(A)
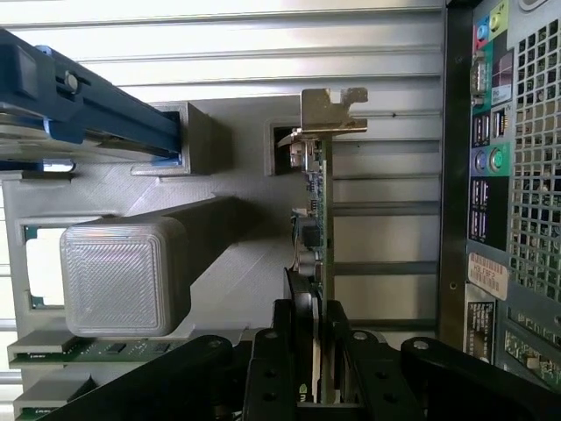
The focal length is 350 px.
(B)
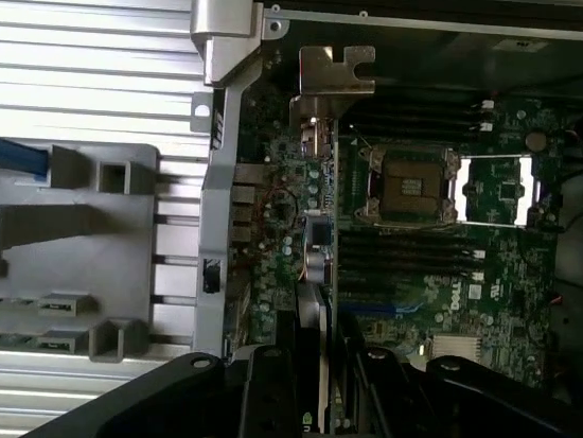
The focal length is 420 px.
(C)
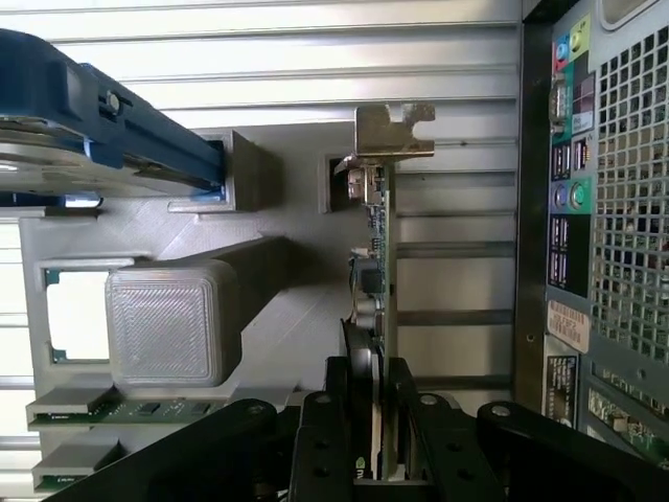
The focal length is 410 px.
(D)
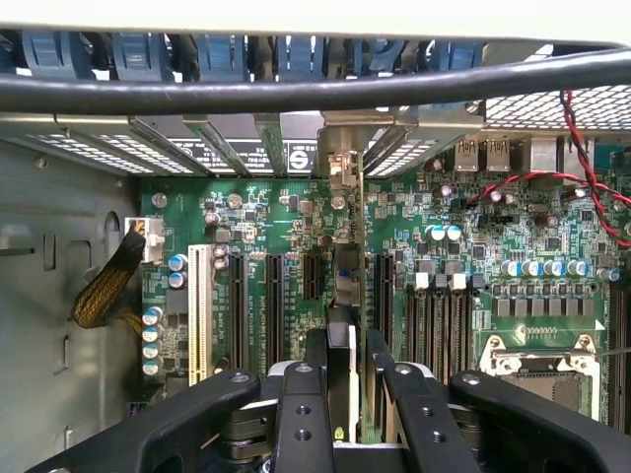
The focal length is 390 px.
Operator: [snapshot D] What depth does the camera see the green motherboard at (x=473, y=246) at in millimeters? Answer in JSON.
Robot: {"estimate_mm": 226}
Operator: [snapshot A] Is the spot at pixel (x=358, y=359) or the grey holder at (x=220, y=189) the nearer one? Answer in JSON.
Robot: {"estimate": "spot at pixel (x=358, y=359)"}
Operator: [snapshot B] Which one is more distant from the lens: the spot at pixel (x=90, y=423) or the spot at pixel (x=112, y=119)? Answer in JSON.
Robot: {"estimate": "spot at pixel (x=112, y=119)"}
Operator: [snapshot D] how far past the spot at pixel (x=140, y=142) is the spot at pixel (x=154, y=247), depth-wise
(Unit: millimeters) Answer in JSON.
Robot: {"estimate_mm": 71}
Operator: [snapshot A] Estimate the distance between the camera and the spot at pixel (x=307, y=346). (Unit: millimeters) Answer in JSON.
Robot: {"estimate_mm": 136}
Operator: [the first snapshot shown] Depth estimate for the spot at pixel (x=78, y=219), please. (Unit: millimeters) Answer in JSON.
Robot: {"estimate_mm": 217}
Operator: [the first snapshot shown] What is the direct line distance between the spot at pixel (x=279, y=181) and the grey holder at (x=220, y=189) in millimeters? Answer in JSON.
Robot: {"estimate_mm": 38}
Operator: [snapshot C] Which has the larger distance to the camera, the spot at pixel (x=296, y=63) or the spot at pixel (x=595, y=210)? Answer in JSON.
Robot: {"estimate": "spot at pixel (x=296, y=63)"}
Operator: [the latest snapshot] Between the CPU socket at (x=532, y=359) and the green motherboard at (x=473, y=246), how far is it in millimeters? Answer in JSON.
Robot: {"estimate_mm": 76}
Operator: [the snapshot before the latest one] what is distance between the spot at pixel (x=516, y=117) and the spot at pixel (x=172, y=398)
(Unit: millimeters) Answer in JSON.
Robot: {"estimate_mm": 249}
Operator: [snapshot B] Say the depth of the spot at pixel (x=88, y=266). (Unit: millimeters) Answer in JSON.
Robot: {"estimate_mm": 399}
